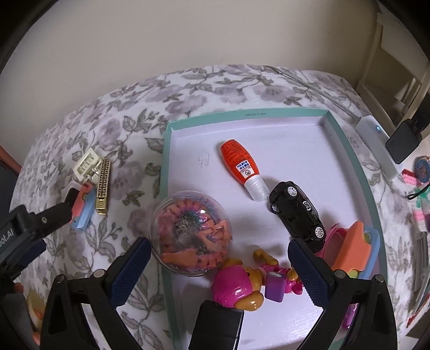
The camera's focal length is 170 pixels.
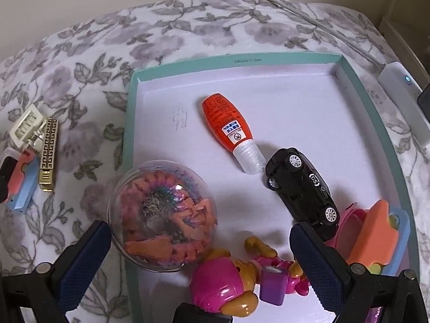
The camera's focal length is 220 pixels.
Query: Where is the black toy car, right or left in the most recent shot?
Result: right
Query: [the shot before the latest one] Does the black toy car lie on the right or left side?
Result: right
